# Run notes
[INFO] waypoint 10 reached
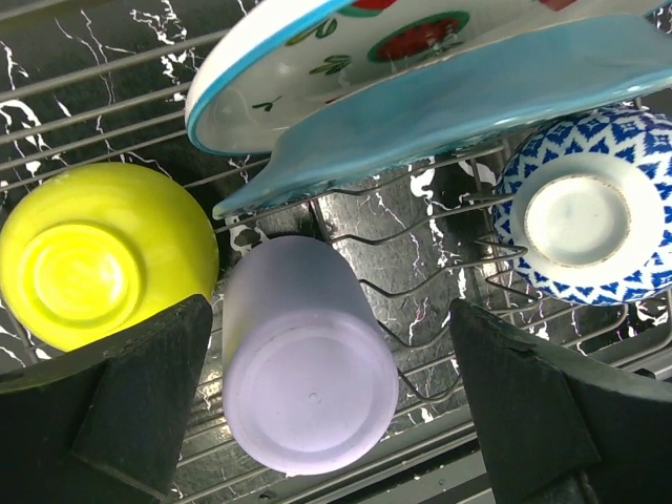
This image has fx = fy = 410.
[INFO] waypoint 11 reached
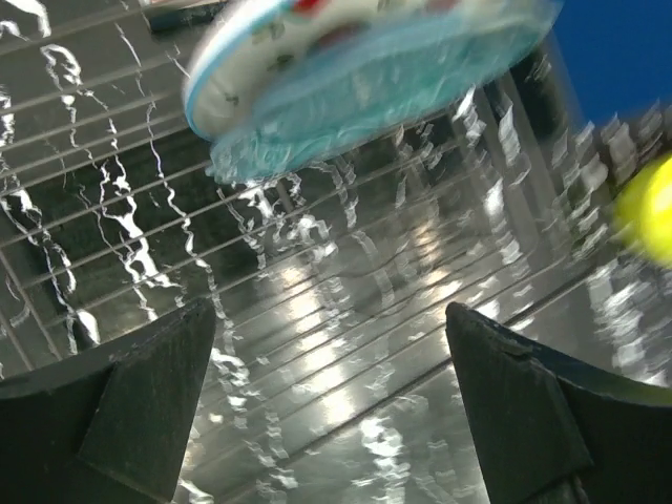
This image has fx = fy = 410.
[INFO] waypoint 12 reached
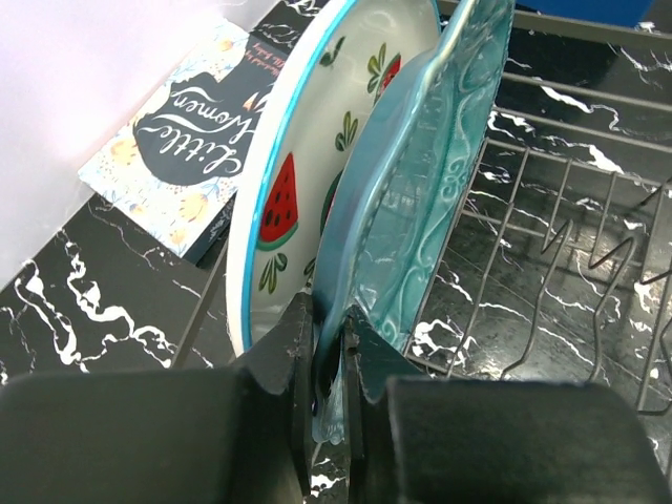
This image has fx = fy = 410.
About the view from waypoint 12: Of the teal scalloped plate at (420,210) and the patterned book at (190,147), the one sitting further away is the patterned book.
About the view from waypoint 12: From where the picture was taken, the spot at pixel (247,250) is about 0.11 m away.
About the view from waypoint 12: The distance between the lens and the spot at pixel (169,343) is 0.32 m.
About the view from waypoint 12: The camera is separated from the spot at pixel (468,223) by 0.31 m.
